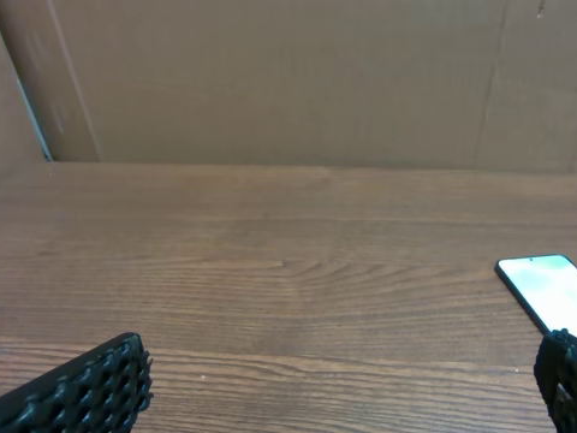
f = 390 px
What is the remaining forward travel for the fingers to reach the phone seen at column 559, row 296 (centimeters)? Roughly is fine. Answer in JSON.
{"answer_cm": 21}
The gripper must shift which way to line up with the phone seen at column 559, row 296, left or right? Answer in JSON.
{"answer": "right"}
